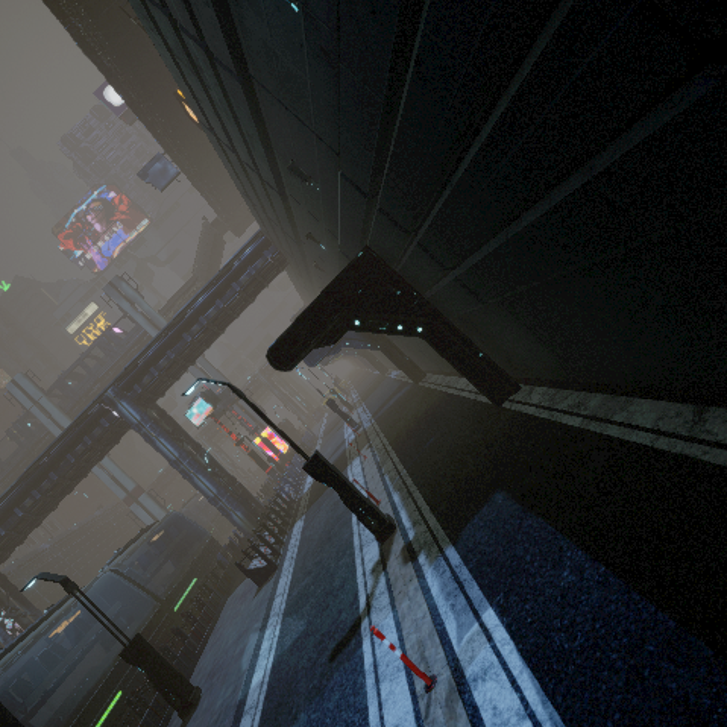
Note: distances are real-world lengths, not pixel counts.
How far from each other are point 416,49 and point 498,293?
167 inches

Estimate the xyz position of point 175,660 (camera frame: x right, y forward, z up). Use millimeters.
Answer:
(-6339, 17007, -9912)

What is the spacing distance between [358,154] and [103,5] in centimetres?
2325

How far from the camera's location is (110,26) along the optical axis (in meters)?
22.4

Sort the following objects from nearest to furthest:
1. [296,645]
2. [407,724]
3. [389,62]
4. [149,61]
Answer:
1. [389,62]
2. [407,724]
3. [296,645]
4. [149,61]

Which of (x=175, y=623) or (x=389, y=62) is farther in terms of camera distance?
(x=175, y=623)

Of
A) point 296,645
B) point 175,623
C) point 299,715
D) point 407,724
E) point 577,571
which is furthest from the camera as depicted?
point 175,623

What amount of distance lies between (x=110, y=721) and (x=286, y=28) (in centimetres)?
1887

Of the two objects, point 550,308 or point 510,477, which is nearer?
point 550,308

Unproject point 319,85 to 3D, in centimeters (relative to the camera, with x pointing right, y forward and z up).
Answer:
(-64, 671, 403)

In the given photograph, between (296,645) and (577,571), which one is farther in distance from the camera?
(296,645)

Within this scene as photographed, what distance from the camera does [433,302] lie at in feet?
37.0

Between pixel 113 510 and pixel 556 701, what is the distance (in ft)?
255

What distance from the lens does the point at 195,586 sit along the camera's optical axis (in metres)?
24.0

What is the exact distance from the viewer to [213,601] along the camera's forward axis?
21376 millimetres

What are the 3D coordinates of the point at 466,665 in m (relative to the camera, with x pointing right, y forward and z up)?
(1.21, 6.10, -3.54)

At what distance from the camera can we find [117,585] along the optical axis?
20762mm

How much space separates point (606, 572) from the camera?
5313 millimetres

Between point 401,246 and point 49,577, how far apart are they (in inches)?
521

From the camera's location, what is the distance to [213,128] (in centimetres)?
1399

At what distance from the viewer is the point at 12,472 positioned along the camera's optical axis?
2010 inches

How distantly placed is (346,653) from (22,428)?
181 feet

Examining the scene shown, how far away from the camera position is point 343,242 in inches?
517
